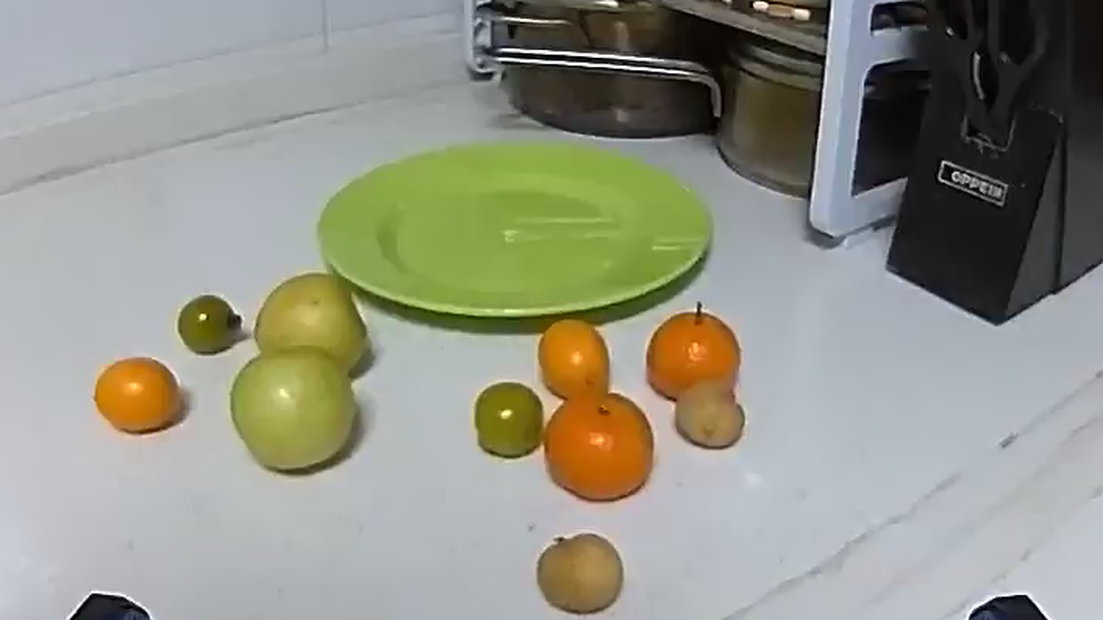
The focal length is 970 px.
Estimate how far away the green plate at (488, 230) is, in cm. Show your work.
Physical span ≈ 22.0 cm
Opposite edges: (319, 231), (710, 231)
Apparent span = 710 − 319 = 391 px
Distance = focal length × physical span ÷ apparent span = 970 × 22.0 ÷ 391 = 54.6 cm
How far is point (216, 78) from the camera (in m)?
0.71
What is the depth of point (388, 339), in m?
0.47
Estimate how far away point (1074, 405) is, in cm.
42.4
